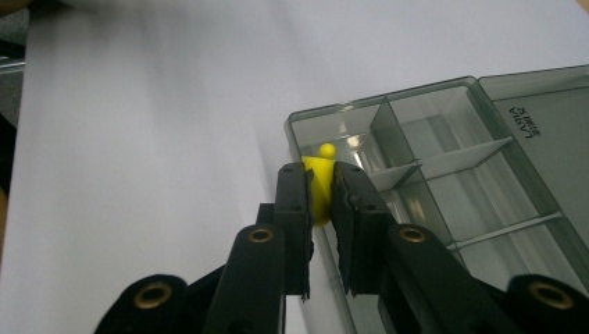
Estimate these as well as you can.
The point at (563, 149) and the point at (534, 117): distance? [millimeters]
31 millimeters

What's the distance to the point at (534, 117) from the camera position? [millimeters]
225 millimeters

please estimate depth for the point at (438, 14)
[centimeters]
28.2 centimeters

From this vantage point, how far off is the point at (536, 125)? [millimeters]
223 millimeters

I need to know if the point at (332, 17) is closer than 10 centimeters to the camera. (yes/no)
no

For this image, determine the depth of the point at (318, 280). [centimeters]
18.4 centimeters

